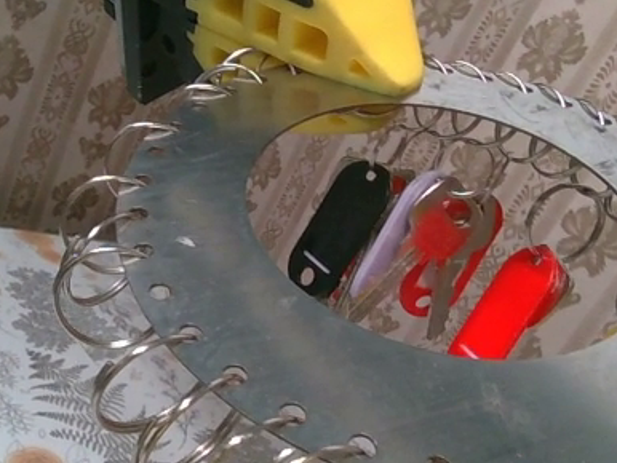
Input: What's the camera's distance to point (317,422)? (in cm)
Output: Around 9.1 centimeters.
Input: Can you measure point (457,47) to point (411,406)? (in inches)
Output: Close to 27.2 inches.
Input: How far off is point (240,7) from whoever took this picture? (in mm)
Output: 180 millimeters.
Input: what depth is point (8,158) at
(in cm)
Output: Roughly 74.0 centimeters.
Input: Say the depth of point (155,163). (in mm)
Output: I'd say 135 millimeters.
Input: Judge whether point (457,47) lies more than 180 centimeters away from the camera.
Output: no
